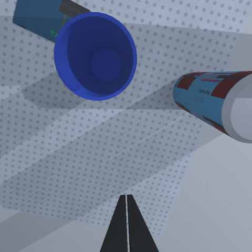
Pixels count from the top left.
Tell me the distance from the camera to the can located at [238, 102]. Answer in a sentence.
I'd say 11.7 centimetres.

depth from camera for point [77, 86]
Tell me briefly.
Somewhere near 15.5 centimetres.

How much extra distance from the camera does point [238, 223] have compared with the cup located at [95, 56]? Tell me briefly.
Around 9.3 centimetres deeper.

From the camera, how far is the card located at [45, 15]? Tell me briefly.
21.6 centimetres, roughly.

